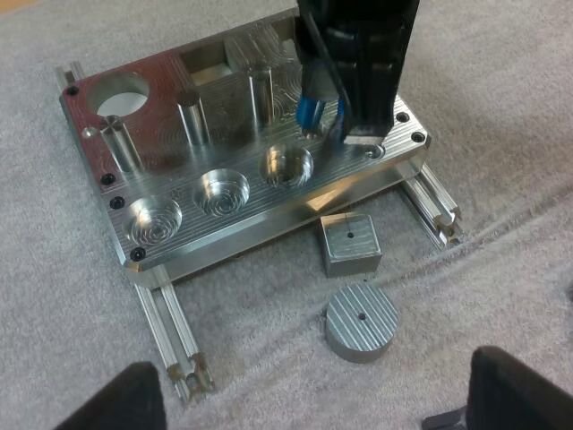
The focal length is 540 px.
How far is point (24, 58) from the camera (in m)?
0.540
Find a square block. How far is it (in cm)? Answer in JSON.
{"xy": [351, 246], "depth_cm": 40.3}
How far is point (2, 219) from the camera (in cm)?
44.9
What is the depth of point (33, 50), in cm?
54.6
